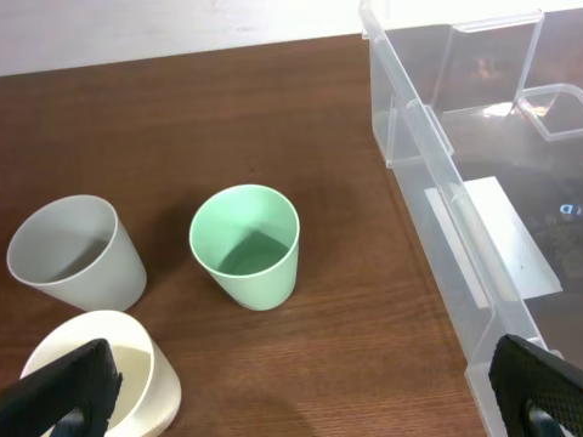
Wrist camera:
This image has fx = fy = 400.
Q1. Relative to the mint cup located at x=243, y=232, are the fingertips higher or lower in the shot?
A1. Lower.

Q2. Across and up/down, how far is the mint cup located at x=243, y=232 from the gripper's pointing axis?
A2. 5.4 centimeters to the left and 8.3 centimeters down.

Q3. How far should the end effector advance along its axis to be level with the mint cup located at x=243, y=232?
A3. 22.2 centimeters.

